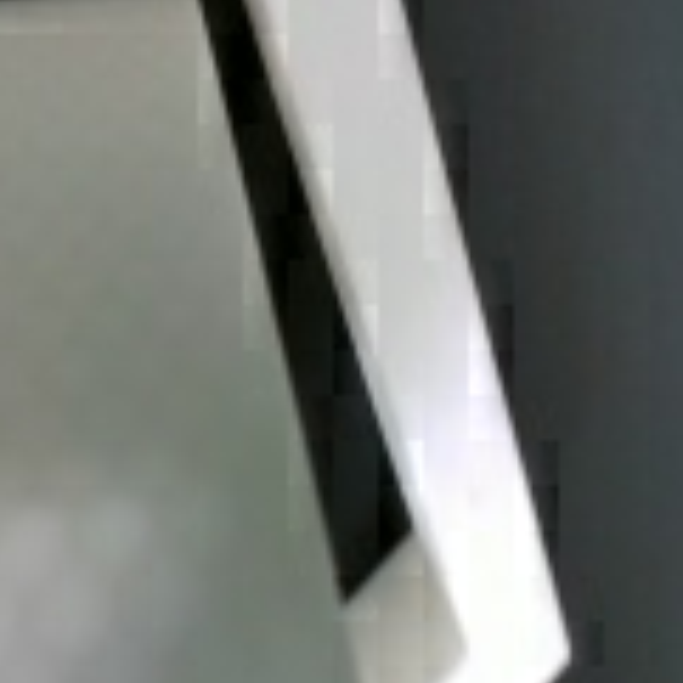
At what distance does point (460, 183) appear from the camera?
20.4cm

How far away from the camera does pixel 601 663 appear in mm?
257

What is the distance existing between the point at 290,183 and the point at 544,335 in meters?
0.071

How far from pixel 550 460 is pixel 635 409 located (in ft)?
0.078

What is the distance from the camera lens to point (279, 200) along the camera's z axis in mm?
189

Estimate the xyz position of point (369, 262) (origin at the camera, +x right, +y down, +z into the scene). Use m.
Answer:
(0.005, -0.008, 0.165)

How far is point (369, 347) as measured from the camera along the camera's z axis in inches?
6.69

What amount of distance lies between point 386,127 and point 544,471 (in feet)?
0.310

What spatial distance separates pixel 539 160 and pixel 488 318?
2.3 centimetres

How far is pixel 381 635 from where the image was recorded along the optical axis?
8.25 inches

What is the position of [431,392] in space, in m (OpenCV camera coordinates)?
(0.018, 0.006, 0.177)

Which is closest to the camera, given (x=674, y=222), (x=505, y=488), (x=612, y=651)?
(x=505, y=488)

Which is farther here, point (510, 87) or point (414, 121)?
point (510, 87)

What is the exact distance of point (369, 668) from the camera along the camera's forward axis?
206 millimetres

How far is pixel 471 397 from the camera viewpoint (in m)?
0.180

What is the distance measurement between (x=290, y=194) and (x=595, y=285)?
8.0 cm

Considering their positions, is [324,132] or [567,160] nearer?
[324,132]

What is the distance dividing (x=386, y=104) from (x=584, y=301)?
85 millimetres

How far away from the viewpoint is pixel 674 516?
253mm

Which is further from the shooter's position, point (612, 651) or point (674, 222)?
point (612, 651)

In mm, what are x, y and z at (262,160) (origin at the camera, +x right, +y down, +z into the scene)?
(-16, -21, 186)

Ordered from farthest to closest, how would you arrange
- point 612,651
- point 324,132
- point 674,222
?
point 612,651
point 674,222
point 324,132

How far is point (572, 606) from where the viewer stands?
248 mm
